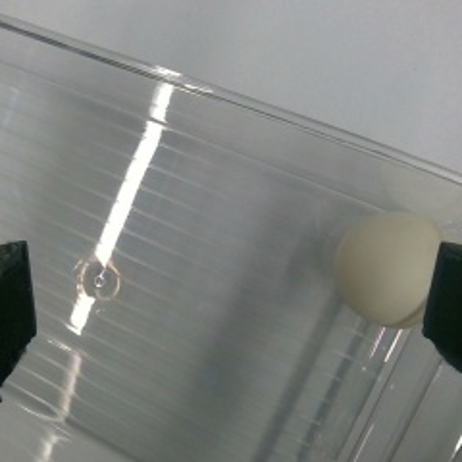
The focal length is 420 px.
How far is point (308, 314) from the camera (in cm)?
18.0
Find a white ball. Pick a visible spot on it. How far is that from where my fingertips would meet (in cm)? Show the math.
Where the fingertips would meet: at (228, 259), depth ≈ 11.4 cm
White ball: at (387, 266), depth ≈ 13.2 cm
Forward = object depth - fingertip depth = 13.2 - 11.4 = 1.8 cm
Right of the fingertips ≈ 5.2 cm
Down from the fingertips ≈ 0.4 cm
Straight-line distance = √(forward² + right² + down²) = √(1.8² + 5.2² + 0.4²) = 5.5 cm
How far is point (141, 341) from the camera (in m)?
0.197
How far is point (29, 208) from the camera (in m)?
0.207
